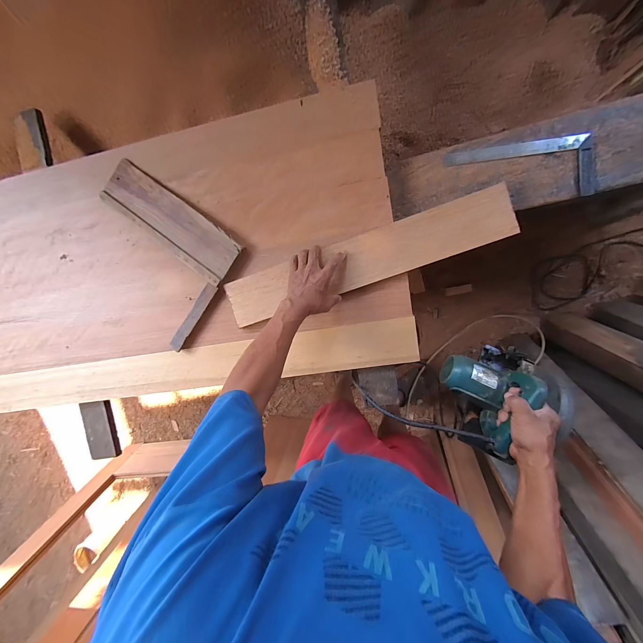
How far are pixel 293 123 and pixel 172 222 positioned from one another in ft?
1.192

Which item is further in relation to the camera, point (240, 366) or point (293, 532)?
point (240, 366)

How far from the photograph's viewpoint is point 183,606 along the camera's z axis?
177 mm

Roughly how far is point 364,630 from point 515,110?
1.230 meters

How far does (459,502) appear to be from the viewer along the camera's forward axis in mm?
963

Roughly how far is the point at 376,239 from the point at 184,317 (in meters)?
0.489

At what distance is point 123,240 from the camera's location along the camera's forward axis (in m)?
0.721

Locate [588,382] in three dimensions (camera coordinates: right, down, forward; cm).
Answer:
(88.9, 20.3, 95.2)

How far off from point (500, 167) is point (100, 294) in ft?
3.331

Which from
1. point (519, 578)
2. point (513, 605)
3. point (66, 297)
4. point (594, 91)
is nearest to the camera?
point (513, 605)

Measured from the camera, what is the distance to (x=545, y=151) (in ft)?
2.009

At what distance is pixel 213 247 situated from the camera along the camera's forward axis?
67.4 cm

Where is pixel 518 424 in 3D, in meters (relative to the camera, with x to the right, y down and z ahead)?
(0.332, 0.174, 0.482)

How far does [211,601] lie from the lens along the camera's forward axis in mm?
185

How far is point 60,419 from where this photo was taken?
1.556 metres

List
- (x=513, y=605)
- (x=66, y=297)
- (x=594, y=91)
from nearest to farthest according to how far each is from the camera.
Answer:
(x=513, y=605) → (x=66, y=297) → (x=594, y=91)

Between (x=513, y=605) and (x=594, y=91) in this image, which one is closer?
(x=513, y=605)

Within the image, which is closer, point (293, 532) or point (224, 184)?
point (293, 532)

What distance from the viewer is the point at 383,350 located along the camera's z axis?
2.135 feet

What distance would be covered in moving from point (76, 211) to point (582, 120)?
3.881 ft

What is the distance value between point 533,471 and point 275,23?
46.51 inches

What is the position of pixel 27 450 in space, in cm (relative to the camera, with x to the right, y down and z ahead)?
(-162.2, 71.6, 158.0)

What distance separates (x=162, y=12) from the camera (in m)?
0.700
